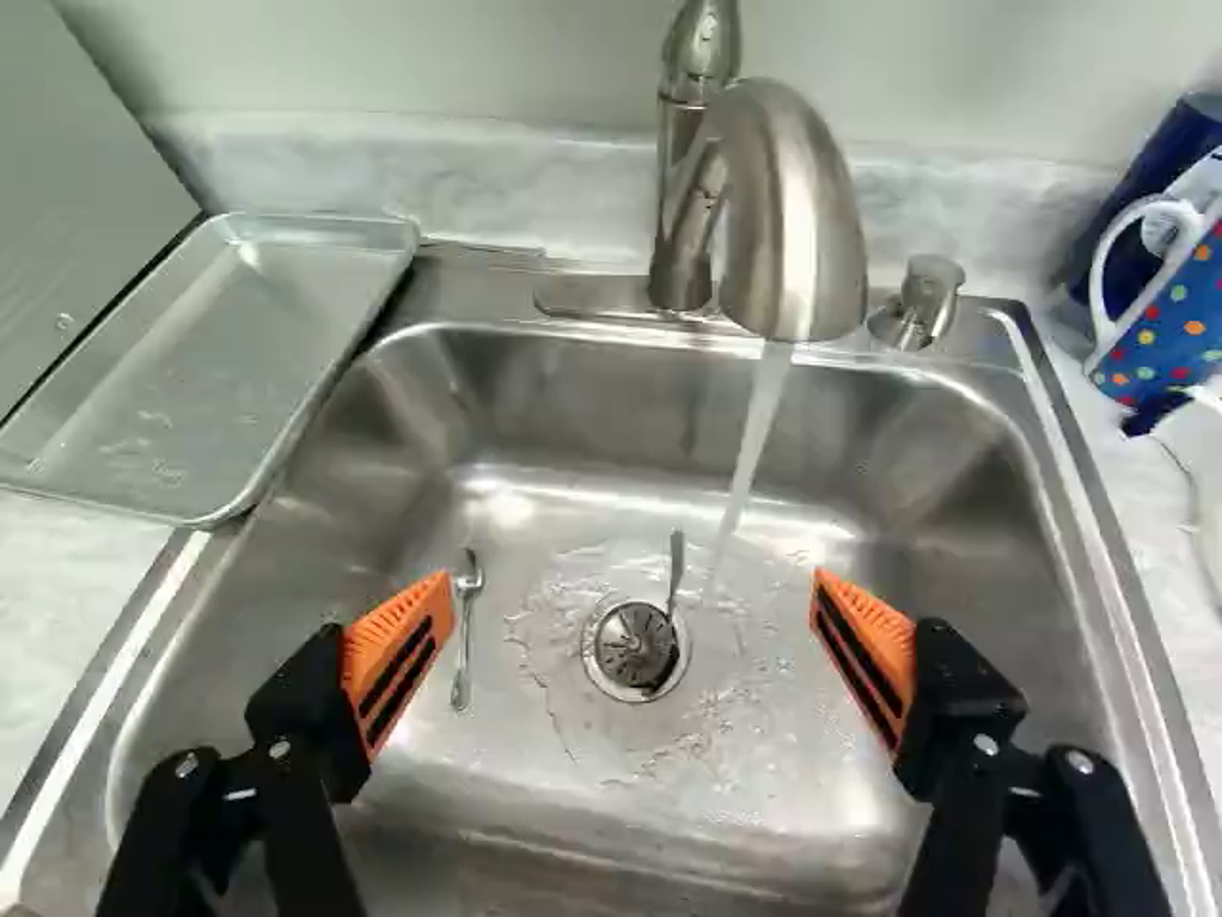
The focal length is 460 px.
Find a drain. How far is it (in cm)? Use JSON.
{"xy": [634, 644], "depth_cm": 47.9}
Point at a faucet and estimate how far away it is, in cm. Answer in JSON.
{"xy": [760, 148], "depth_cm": 15.9}
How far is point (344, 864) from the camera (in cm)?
8.2
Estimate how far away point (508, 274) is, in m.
0.438
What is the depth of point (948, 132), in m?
0.362
